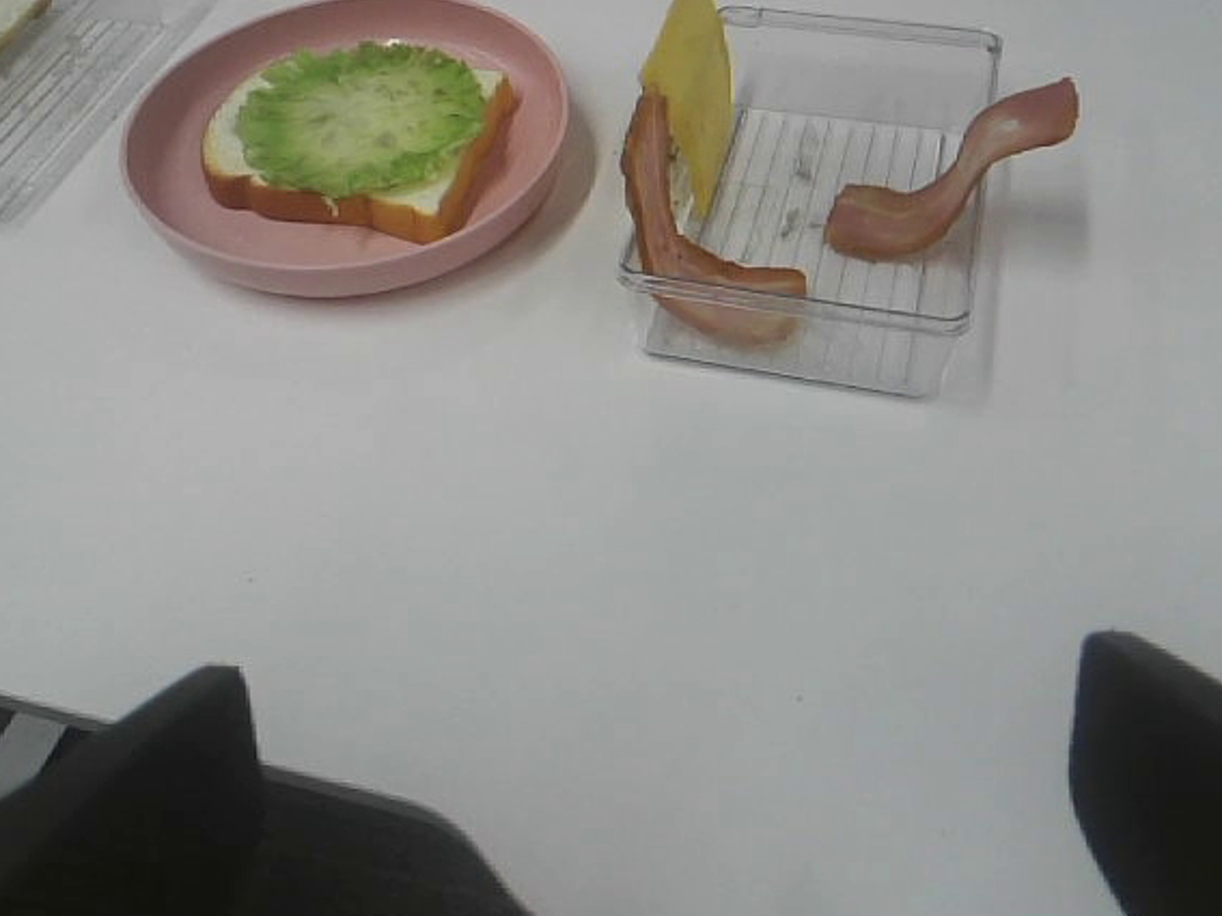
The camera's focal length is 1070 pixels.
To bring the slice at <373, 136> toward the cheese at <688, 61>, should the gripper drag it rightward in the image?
Yes.
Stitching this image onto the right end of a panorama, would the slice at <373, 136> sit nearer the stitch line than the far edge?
Yes.
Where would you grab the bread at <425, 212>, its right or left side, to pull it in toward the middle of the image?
Right.
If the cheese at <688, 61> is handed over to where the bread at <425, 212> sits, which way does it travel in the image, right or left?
Left.
